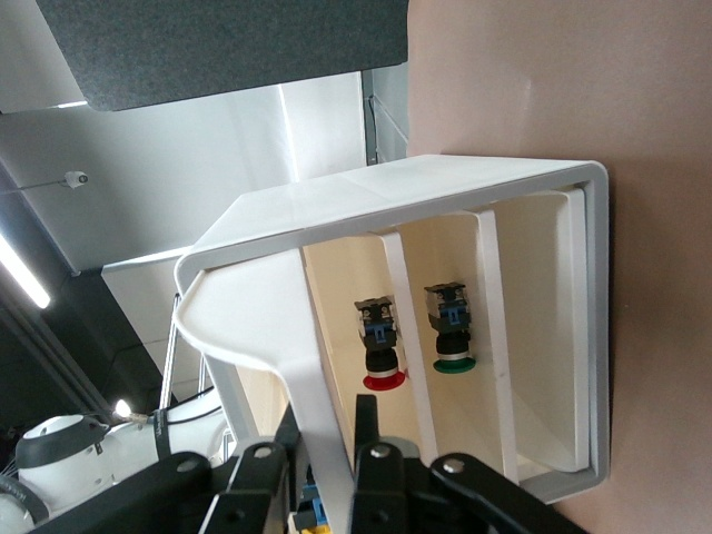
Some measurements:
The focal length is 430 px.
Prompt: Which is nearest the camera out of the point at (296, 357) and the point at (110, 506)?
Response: The point at (110, 506)

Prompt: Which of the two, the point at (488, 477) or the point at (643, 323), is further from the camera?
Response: The point at (643, 323)

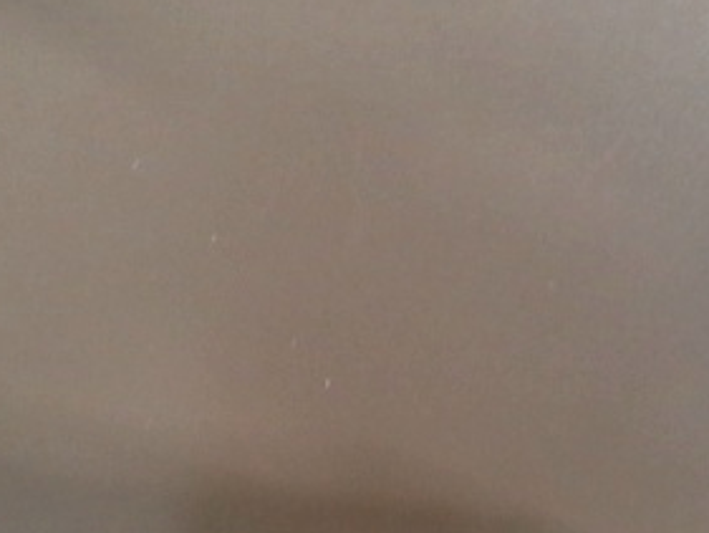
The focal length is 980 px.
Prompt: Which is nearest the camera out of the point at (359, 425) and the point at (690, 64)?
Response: The point at (690, 64)

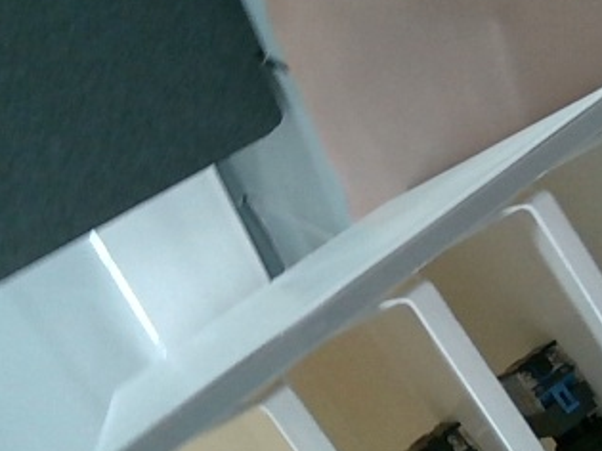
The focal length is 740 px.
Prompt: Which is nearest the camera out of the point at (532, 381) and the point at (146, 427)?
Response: The point at (146, 427)

